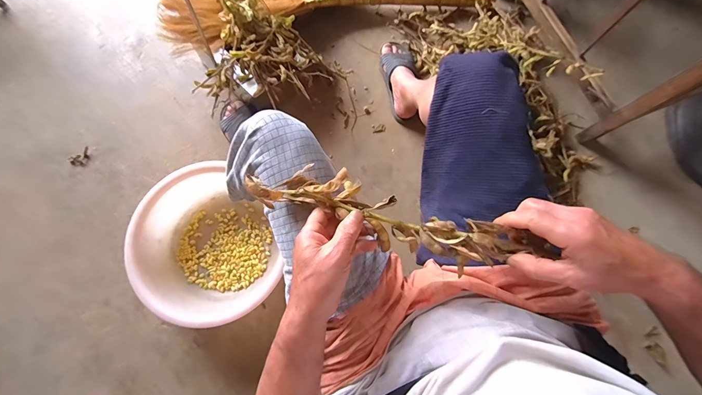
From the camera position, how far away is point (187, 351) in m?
0.753

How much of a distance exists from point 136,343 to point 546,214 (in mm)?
903

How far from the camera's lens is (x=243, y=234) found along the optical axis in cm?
81.0

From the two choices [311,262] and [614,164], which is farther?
[614,164]

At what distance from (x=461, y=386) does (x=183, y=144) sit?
2.910 ft

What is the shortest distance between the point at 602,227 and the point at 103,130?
1.137 m

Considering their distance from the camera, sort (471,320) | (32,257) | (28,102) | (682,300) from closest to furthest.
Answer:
(682,300) → (471,320) → (32,257) → (28,102)

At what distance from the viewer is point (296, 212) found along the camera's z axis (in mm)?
398

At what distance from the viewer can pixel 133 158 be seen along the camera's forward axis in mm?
856

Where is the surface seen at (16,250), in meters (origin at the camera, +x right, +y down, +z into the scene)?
(-0.863, 0.137, 0.788)

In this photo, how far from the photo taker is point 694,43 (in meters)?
1.024

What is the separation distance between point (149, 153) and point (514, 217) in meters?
0.923

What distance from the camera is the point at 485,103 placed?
0.432 m

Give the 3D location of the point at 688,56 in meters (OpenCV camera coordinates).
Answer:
(1.111, -0.467, 1.035)

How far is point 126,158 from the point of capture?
0.854 metres

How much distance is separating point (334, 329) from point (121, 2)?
47.48 inches

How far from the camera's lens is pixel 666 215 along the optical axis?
87.6 centimetres

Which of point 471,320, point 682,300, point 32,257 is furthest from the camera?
point 32,257

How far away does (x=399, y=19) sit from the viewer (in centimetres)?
96.5

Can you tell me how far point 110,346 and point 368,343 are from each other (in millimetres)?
707

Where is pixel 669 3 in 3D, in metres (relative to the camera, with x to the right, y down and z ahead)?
(1.093, -0.665, 1.075)

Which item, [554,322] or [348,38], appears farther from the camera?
[348,38]

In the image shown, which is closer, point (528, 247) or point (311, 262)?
point (311, 262)
